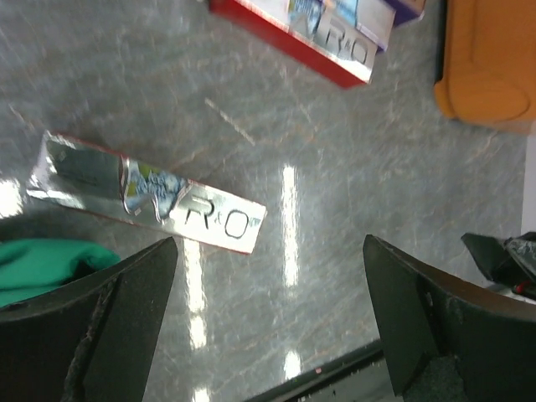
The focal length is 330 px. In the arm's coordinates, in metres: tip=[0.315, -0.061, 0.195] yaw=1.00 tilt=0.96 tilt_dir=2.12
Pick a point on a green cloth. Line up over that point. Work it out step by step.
Green cloth: pixel (36, 265)
Spot straight below the gripper: (180, 217)
Gap right in the picture ≈ -0.096 m
Gap up in the picture ≈ -0.020 m
Picture right, in the arm's axes = (cos(yaw), sin(yaw)) = (cos(1.00), sin(1.00)) = (0.540, 0.841)
Picture up, in the arm's axes = (-sin(yaw), cos(yaw)) = (-0.841, 0.540)
Move = gap right · picture right + gap up · picture up = -0.096 · (0.540, 0.841) + (-0.020) · (-0.841, 0.540) = (-0.035, -0.092) m
Target = tip + move = (0.315, -0.061) + (-0.035, -0.092) = (0.280, -0.153) m
Distance to move = √((-0.035)² + (-0.092)²) = 0.098 m
Lined up already (within 0.02 m)? 0.098 ≥ 0.02, so no
